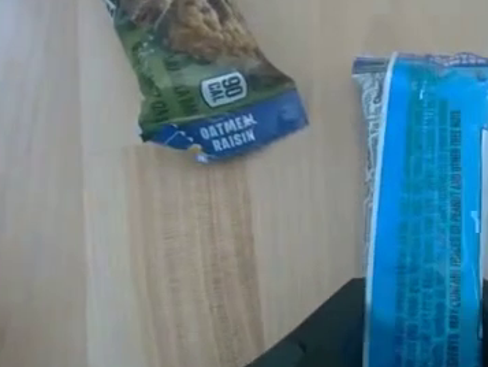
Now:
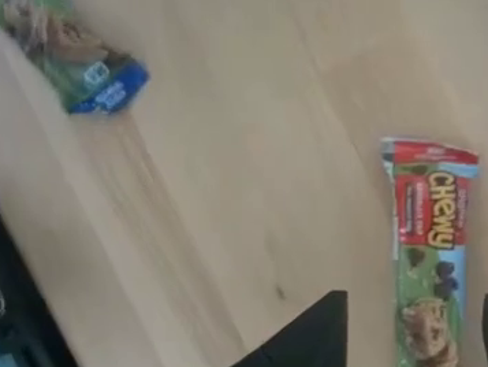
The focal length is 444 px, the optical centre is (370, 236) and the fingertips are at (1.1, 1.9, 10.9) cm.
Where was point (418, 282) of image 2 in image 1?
out of view
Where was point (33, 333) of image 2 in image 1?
out of view
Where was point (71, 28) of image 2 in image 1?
[217, 6]
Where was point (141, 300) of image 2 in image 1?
out of view
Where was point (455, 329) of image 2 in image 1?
out of view
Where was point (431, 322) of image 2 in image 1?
out of view
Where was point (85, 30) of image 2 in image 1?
[238, 17]
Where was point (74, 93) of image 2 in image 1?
[171, 107]
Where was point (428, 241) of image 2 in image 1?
out of view
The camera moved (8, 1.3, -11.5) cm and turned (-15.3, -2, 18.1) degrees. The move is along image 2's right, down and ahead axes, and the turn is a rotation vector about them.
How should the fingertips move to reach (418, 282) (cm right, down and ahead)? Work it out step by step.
In image 1: out of view, so can't triangulate
Estimated depth ≈ 19.5 cm
Right of the camera = (x − centre x) × depth / focal length = (418 − 370) × 19.5 / 444 = 2.1 cm
Down from the camera = (y − centre y) × depth / focal length = (282 − 236) × 19.5 / 444 = 2.0 cm
From the fingertips = (right, down, depth) − fingertips = (2.1, 2.0, 19.5) − (1.1, 1.9, 10.9) = (1.0, 0.1, 8.6) cm
If I closed now, would that point be between the fingertips? no
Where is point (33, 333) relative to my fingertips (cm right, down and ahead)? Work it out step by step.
In image 1: out of view, so can't triangulate
Estimated depth ≈ 23.7 cm
Right of the camera ≈ -18.3 cm
Down from the camera ≈ 5.3 cm
From the fingertips = (right, down, depth) − fingertips = (-18.3, 5.3, 23.7) − (1.1, 1.9, 10.9) = (-19.4, 3.4, 12.8) cm
If I closed now, would that point be between the fingertips? no
